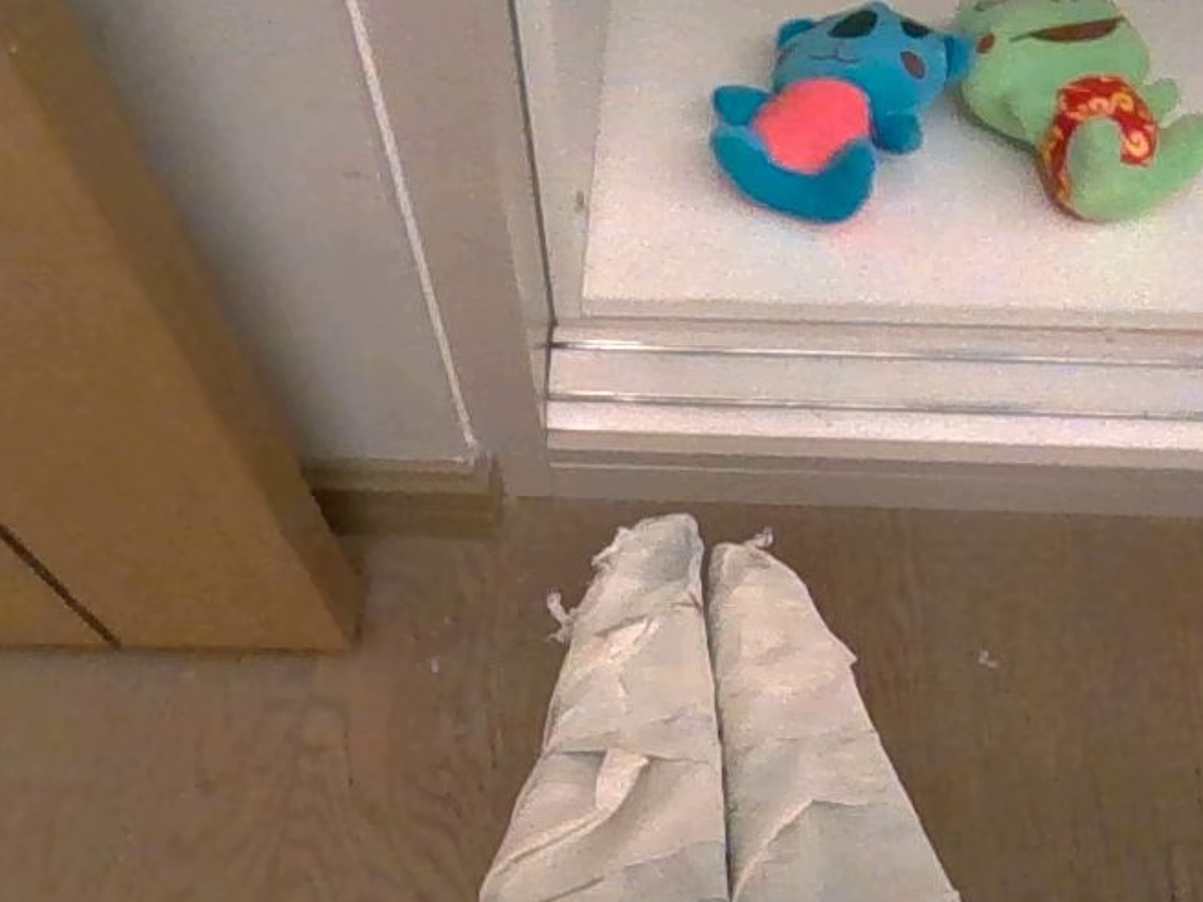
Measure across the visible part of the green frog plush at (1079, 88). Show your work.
Physical size: about 10.5 cm
Opposite edges: (1022, 142), (1137, 34)
Apparent size = sqrt((1137 - 1022)^2 + (142 - 34)^2) = 158 px
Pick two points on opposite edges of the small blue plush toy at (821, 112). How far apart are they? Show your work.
Physical size: about 16.1 cm
Opposite edges: (746, 193), (910, 19)
Apparent size = sqrt((910 - 746)^2 + (193 - 19)^2) = 239 px
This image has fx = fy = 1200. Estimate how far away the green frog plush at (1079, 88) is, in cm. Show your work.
Depth = focal length * physical size / apparent size = 1200 * 10.5 / 158 = 79.7 cm
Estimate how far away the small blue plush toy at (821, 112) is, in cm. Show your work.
Depth = focal length * physical size / apparent size = 1200 * 16.1 / 239 = 80.8 cm
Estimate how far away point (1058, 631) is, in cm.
79.6
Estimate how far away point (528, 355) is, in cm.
71.9
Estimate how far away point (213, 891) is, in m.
0.758
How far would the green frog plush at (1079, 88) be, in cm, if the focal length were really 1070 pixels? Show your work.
Depth = focal length * physical size / apparent size = 1070 * 10.5 / 158 = 71.1 cm
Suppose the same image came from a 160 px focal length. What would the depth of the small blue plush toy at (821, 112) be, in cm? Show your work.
Depth = focal length * physical size / apparent size = 160 * 16.1 / 239 = 10.8 cm
